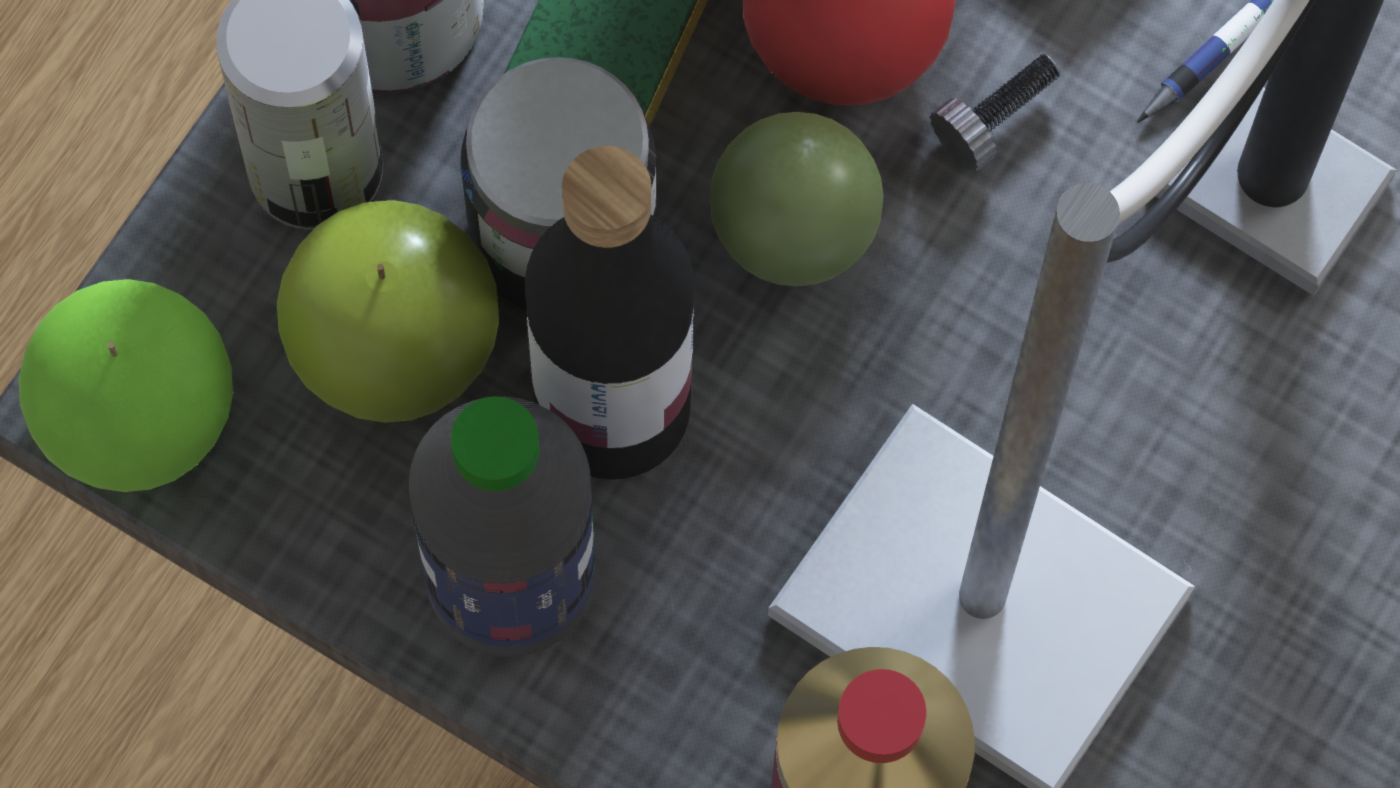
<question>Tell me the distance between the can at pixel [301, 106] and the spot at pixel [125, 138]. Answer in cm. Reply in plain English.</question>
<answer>Roughly 98 centimetres.</answer>
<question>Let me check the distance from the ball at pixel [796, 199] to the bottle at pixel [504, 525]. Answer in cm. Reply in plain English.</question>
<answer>I'd say 20 centimetres.</answer>
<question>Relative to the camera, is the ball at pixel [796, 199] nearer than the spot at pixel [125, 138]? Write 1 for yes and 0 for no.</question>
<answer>1</answer>
